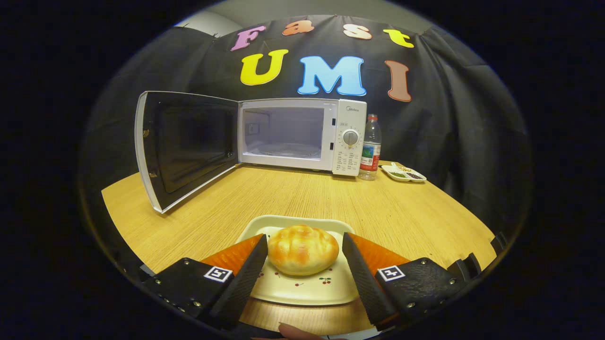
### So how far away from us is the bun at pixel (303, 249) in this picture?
130 millimetres

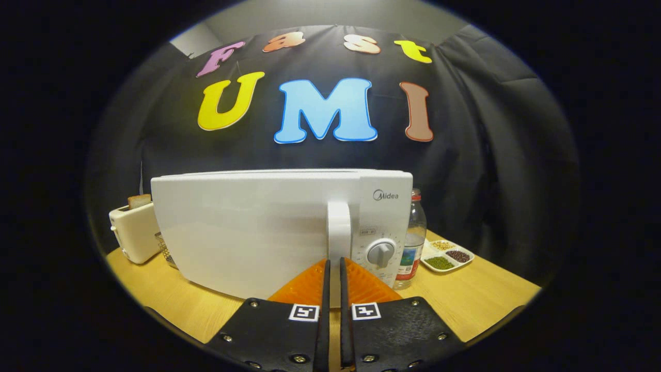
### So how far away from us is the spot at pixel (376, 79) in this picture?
496 millimetres

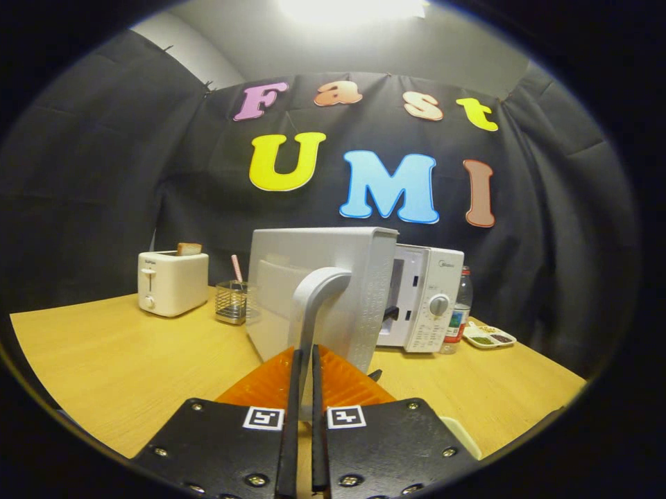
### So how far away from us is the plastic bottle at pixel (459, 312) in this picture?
383 millimetres

